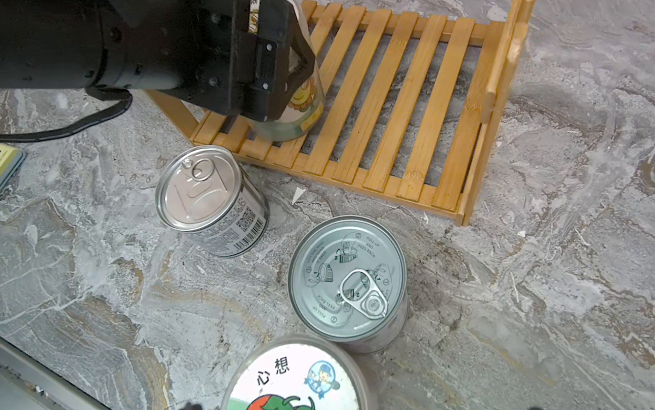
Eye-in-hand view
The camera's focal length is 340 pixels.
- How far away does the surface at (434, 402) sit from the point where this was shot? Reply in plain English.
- The depth of the surface at (434, 402) is 234mm.
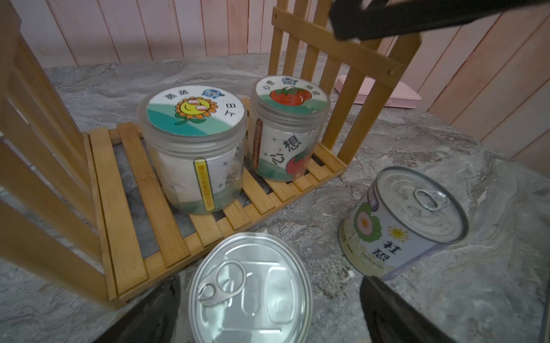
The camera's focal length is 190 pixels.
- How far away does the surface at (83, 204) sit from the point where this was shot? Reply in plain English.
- The depth of the surface at (83, 204) is 156mm.
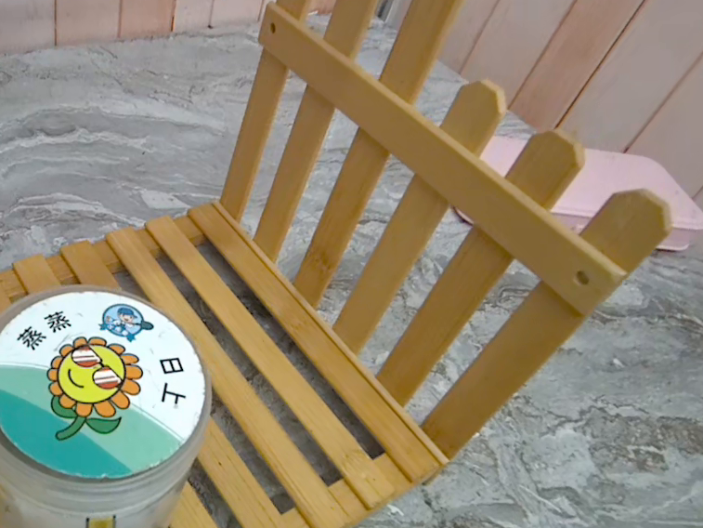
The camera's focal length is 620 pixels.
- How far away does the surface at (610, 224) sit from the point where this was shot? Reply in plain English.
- The depth of the surface at (610, 224) is 268mm.
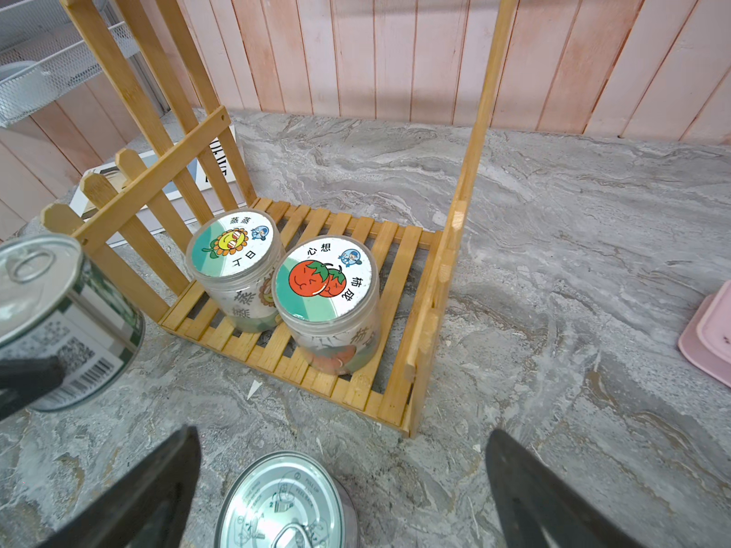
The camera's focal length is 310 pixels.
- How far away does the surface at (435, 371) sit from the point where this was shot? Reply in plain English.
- The depth of the surface at (435, 371) is 298mm.
